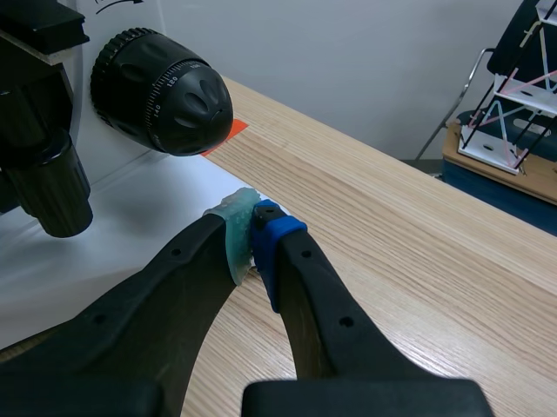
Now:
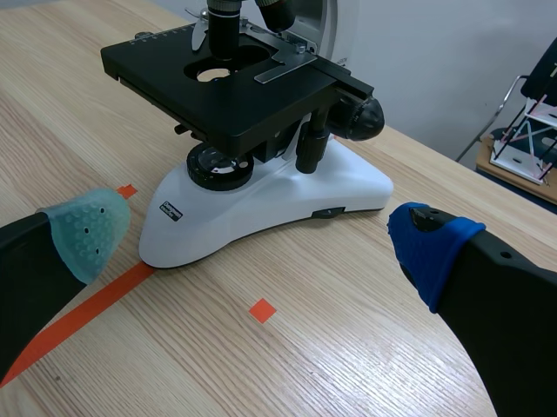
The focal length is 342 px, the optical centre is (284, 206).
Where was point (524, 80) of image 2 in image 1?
[490, 54]
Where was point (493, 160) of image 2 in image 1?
[462, 149]
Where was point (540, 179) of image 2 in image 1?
[516, 168]
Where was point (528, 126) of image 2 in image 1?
[499, 107]
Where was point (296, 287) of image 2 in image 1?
out of view
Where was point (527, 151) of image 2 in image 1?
[499, 136]
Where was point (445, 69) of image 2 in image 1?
[401, 47]
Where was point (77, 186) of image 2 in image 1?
out of view
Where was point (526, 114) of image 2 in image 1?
[495, 92]
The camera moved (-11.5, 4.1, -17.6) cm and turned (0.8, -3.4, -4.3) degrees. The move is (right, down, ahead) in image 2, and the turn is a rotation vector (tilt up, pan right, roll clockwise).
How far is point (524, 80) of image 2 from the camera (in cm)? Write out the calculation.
Same point in image 1: (490, 54)
Lens distortion: small
Without the rotation = (490, 54) rotated by (-0.8, 3.4, 4.3) degrees = (529, 71)
Parallax in y = 71 - 80 = -9 px, too small to triangulate
Depth ~ 110.5 cm
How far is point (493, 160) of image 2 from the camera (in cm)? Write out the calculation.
Same point in image 1: (462, 149)
Lens distortion: small
Without the rotation = (462, 149) rotated by (-0.8, 3.4, 4.3) degrees = (492, 167)
Parallax in y = 167 - 160 = 7 px, too small to triangulate
Depth ~ 103.9 cm
